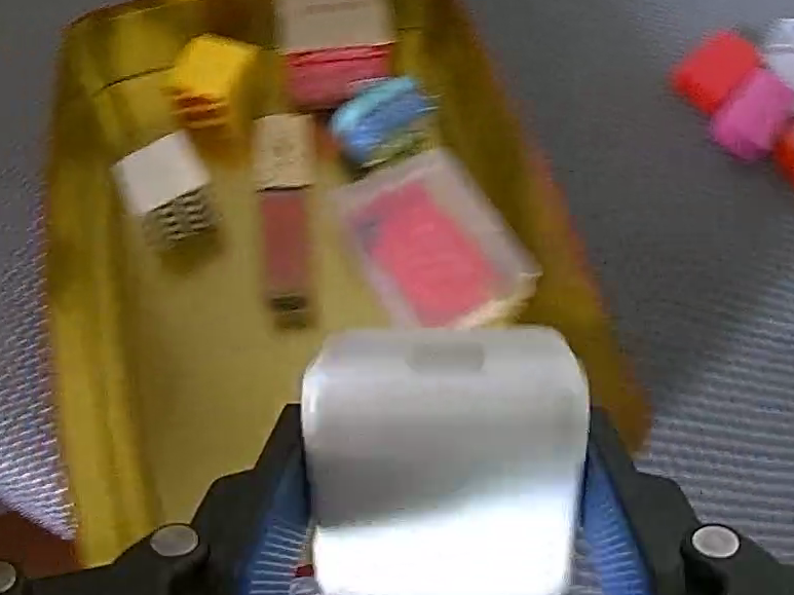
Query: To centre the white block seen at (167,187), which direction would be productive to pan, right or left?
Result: left
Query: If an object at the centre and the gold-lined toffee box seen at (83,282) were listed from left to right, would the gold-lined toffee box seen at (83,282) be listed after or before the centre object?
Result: before
